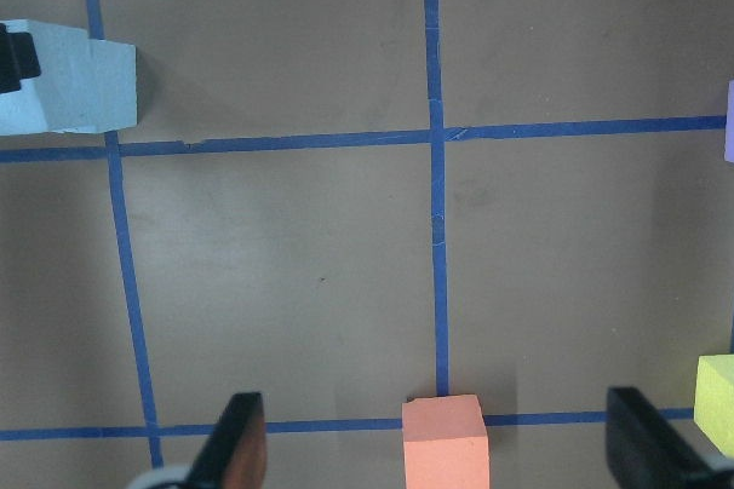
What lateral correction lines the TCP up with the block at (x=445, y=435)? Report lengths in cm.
right by 2.8 centimeters
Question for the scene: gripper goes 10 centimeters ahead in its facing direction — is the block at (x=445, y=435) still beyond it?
yes
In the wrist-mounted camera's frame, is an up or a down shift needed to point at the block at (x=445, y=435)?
down
